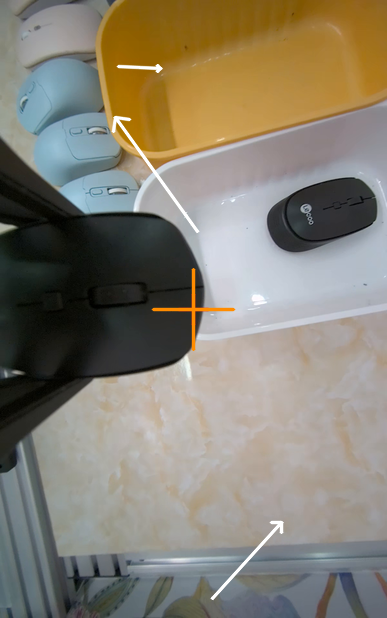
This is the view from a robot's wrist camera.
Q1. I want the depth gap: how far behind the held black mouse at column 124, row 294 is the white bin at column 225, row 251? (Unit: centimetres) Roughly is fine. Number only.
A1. 17

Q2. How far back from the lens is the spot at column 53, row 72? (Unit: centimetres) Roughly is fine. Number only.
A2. 24

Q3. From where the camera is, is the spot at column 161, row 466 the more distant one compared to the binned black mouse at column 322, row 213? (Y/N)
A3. Y.

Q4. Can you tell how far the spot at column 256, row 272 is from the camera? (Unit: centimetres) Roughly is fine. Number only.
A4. 24

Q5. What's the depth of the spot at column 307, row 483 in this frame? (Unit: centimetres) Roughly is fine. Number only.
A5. 24

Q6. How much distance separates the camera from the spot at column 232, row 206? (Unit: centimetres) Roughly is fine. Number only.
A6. 24

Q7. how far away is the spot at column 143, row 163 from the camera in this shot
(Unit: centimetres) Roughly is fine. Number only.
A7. 26

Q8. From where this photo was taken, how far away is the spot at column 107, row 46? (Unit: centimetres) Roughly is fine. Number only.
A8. 20

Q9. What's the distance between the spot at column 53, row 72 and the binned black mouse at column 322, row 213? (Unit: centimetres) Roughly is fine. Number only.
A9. 31

